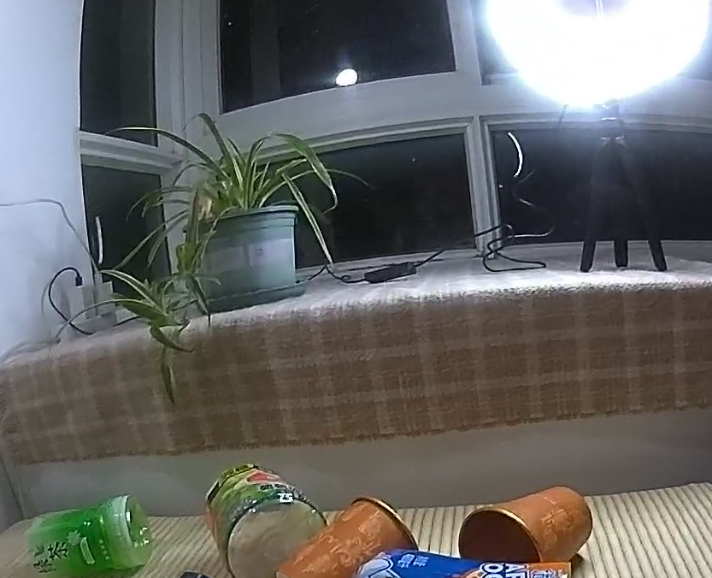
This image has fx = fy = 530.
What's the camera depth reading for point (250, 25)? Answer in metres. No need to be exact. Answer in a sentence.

The camera is 1.4 meters from point (250, 25).

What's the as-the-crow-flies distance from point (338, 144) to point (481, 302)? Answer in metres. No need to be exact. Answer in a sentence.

They're about 1.0 meters apart.

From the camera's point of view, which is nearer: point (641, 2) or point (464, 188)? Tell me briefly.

Looks like point (641, 2).

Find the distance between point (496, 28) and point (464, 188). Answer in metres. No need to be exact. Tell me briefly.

Approximately 0.5 meters.

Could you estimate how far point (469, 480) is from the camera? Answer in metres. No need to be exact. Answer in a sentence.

It's 0.5 meters away.

